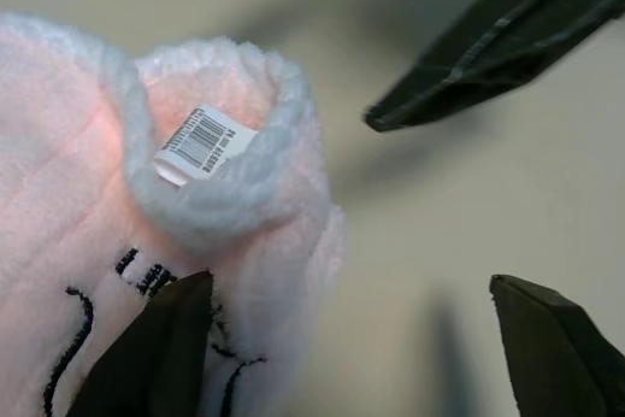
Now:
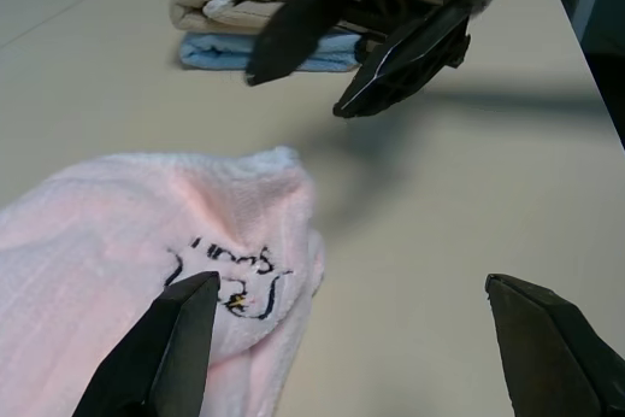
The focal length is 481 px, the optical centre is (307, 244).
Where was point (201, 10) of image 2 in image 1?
out of view
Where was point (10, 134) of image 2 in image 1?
out of view
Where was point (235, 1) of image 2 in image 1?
out of view
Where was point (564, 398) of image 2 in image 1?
on the gripper
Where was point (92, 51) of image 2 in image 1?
out of view
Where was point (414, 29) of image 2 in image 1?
moved
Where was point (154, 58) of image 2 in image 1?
out of view
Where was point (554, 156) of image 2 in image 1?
out of view
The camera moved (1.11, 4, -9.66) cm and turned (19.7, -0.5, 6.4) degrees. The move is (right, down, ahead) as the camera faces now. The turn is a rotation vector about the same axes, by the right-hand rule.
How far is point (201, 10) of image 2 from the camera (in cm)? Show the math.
Match in image 1: out of view, so can't triangulate
Estimated depth ~ 40.6 cm
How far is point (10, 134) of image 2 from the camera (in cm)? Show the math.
Match in image 1: out of view, so can't triangulate
Estimated depth ~ 36.3 cm
